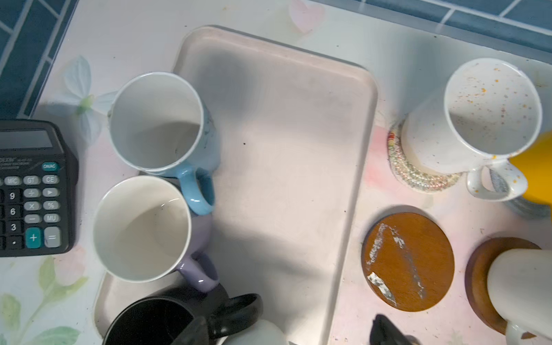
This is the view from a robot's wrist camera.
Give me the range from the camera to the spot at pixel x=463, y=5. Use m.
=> 0.325 m from the camera.
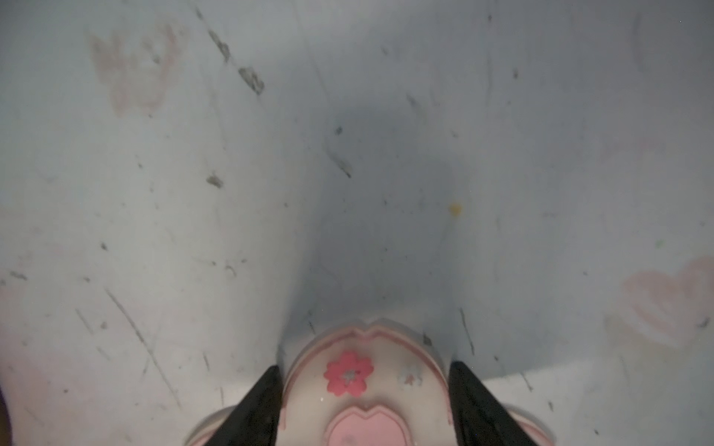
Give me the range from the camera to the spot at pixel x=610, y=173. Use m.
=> 0.081 m from the camera.
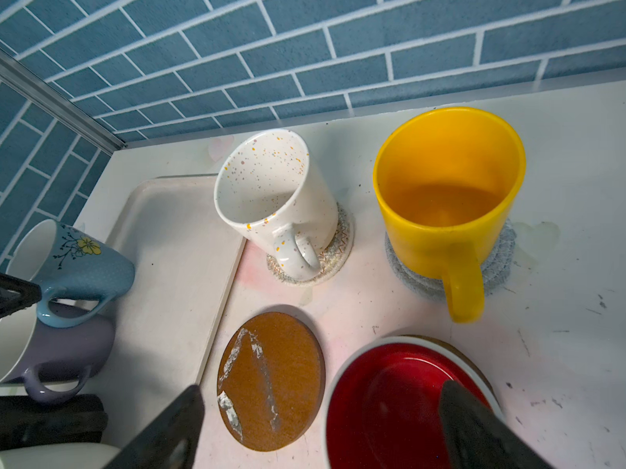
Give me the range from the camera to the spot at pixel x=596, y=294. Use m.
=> 0.184 m from the camera.
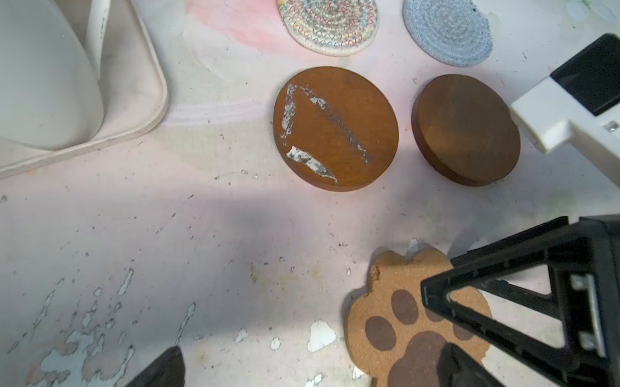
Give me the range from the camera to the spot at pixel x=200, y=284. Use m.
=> 0.173 m from the camera.
